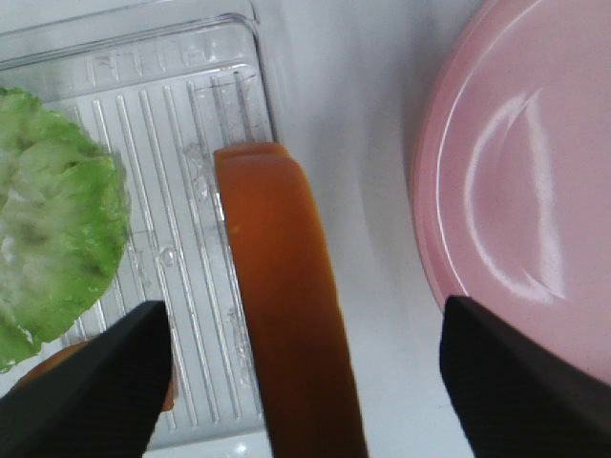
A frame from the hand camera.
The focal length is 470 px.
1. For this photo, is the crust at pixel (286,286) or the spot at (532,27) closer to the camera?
crust at pixel (286,286)
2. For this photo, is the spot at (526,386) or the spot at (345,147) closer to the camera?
spot at (526,386)
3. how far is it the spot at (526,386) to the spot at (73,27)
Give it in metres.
0.222
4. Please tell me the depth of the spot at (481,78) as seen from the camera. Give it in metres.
0.201
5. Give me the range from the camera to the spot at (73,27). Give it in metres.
0.212
